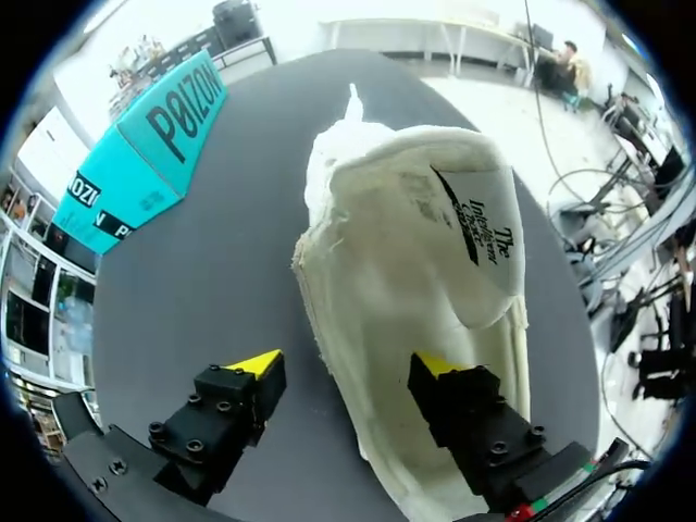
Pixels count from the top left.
Nearer to camera: point <334, 434>, or point <284, 302>? Use a full sentence. -> From the camera's viewpoint, the closer of point <334, 434> and point <284, 302> is point <334, 434>.
Quick one: depth of point <345, 104>? Use a full sentence. -> The range from the camera to point <345, 104> is 11.2 inches.
Work out how far point <507, 147> is from point <334, 434>. Use a full sentence. -> The Euclidean distance from point <507, 147> to point <334, 434> measures 15.0 inches.
Tell me the distance between the camera and point <183, 220>. Use a full sentence. -> From where the picture was taken, point <183, 220> is about 9.2 inches away.
how far away is point <183, 220> from point <224, 284>
Use a full sentence. -> Between point <224, 284> and point <183, 220>, the distance is 5.1 inches.
depth from camera for point <224, 284>
Use a full sentence. -> The z-distance from the camera to point <224, 284> is 7.5 inches.
How far away does point <477, 108> sit from the point where this was shot? Use a full sentence. -> The distance between the camera and point <477, 108> comes out to 10.8 inches.
Would you say point <507, 147> sits under 4 inches away from the camera? -> No.
